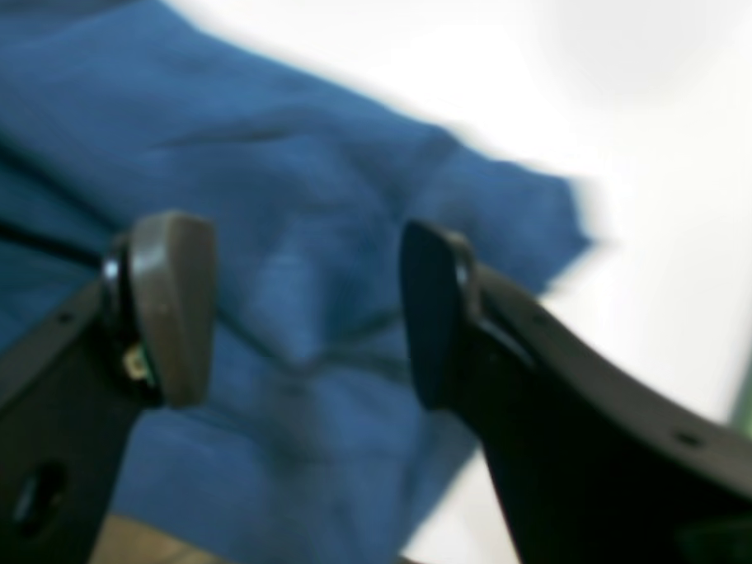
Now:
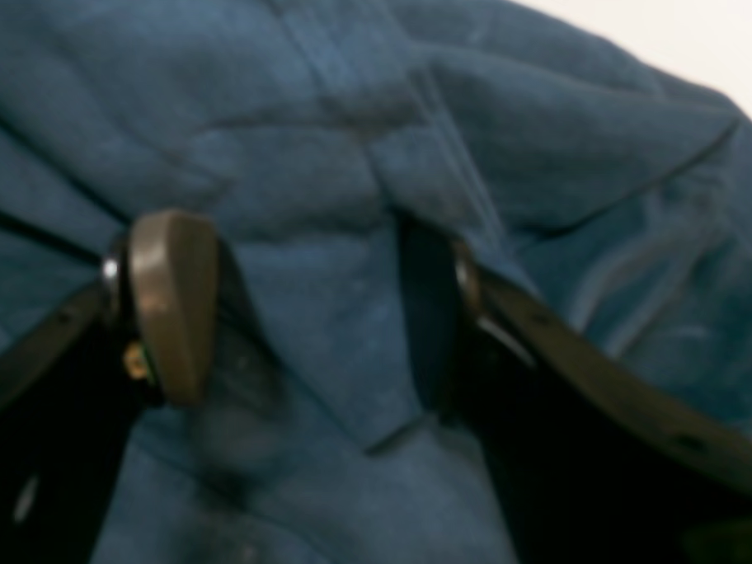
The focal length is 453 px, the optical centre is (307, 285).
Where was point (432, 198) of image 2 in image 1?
[272, 162]
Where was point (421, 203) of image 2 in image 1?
[266, 166]
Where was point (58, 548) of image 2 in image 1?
on the gripper
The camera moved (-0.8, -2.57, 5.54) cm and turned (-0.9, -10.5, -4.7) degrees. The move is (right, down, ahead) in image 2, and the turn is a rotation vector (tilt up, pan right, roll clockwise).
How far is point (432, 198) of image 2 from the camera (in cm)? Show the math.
Match in image 1: (272, 162)
Lens distortion: small
With the camera's turn undone = (272, 162) rotated by (0.9, 10.5, 4.7) degrees = (366, 155)
Parallax in x = 366 − 432 = -66 px
Pixels from centre = 366 − 307 = 59 px
Depth = (focal length × move right − pixels from centre × move ahead) ÷ parallax = (453 × (-0.8) − 59 × 5.54) ÷ (-66) = (-362.4 − 326.86) ÷ (-66) = -689.26 ÷ (-66) = 10.4 cm
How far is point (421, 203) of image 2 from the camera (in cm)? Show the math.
Match in image 1: (266, 166)
Lens distortion: small
With the camera's turn undone = (266, 166) rotated by (0.9, 10.5, 4.7) degrees = (359, 159)
Parallax in x = 359 − 421 = -62 px
Pixels from centre = 359 − 307 = 52 px
Depth = (focal length × move right − pixels from centre × move ahead) ÷ parallax = (453 × (-0.8) − 52 × 5.54) ÷ (-62) = (-362.4 − 288.08) ÷ (-62) = -650.48 ÷ (-62) = 10.5 cm
